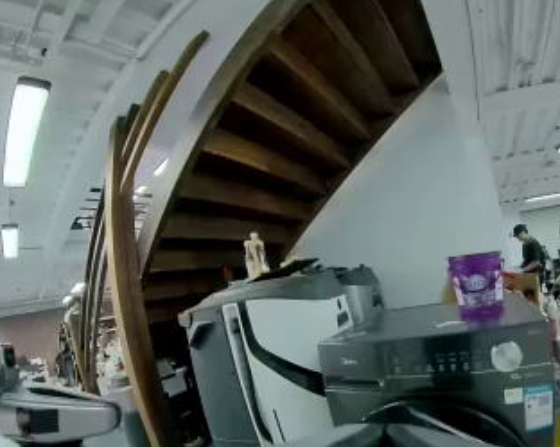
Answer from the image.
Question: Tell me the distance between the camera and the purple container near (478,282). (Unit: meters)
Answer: 0.6

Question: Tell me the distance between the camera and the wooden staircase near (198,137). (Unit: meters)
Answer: 1.4

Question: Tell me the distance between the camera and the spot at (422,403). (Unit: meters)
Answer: 0.4

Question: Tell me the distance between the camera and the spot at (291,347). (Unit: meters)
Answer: 0.9

